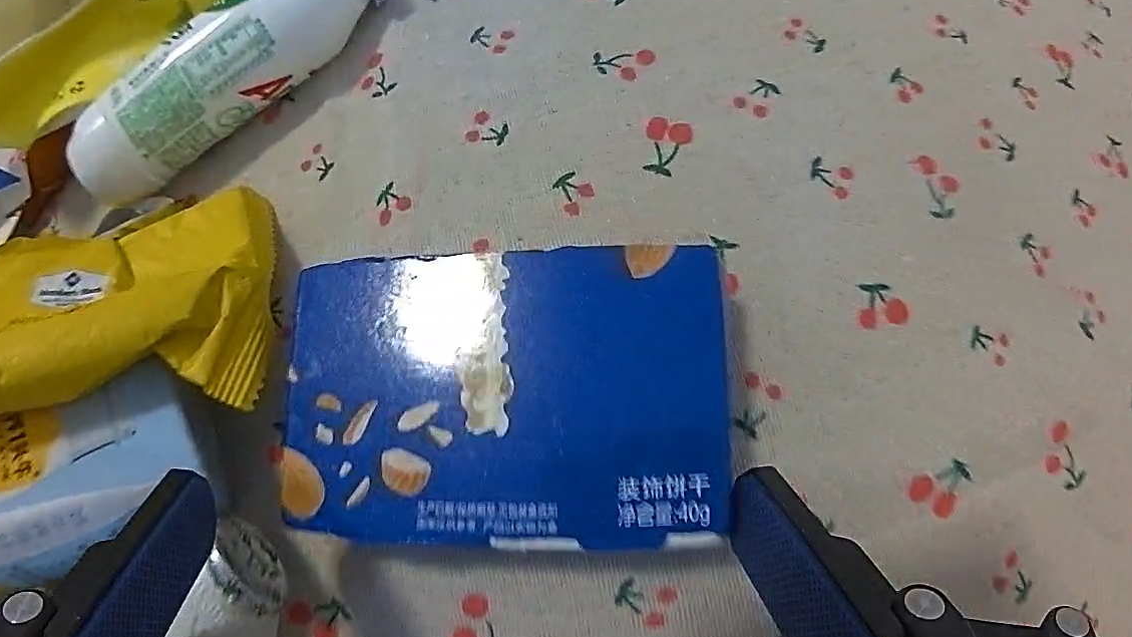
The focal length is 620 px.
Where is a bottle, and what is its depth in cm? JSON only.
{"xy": [216, 75], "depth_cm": 16.5}
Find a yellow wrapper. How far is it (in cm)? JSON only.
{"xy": [80, 311], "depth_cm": 12.1}
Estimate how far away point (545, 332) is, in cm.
11.8
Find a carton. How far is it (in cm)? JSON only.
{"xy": [10, 497], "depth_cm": 10.6}
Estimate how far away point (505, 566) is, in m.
0.129
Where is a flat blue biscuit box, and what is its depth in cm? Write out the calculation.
Location: (511, 391)
Endpoints: (507, 252), (507, 548)
Size in the image = 548 - 252 = 296 px
Physical size ≈ 5.8 cm
Distance from the camera = focal length · physical size / size in the image = 620 · 5.8 / 296 = 12.1 cm
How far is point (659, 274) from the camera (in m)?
0.115
